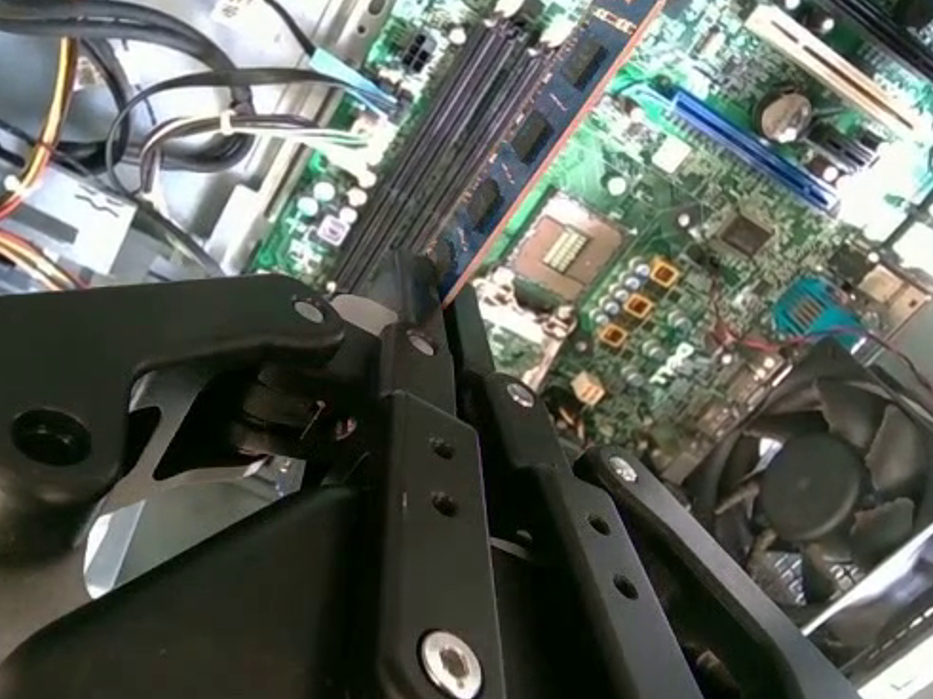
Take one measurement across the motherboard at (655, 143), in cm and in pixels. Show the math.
Real size ≈ 25.4 cm
Endpoints: (395, 4), (929, 290)
Size in pixels = √((929 - 395)² + (290 - 4)²) = 606 px
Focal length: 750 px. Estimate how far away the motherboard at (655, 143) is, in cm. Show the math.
Depth = focal length × real size / size in pixels = 750 × 25.4 / 606 = 31.4 cm
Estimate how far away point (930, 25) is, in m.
0.30
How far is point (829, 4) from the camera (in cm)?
28.2
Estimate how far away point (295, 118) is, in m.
0.26
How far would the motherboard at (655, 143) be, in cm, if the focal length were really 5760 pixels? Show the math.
Depth = focal length × real size / size in pixels = 5760 × 25.4 / 606 = 241.4 cm
